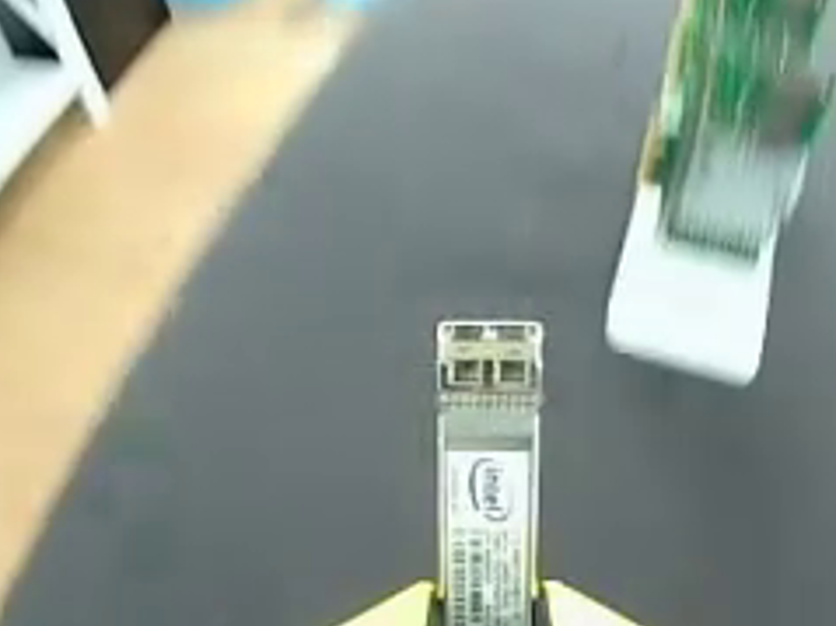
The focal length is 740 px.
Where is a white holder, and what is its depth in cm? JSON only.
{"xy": [687, 313], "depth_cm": 36.6}
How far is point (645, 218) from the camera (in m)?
0.399
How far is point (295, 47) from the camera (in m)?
1.686
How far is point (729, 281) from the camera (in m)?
0.376
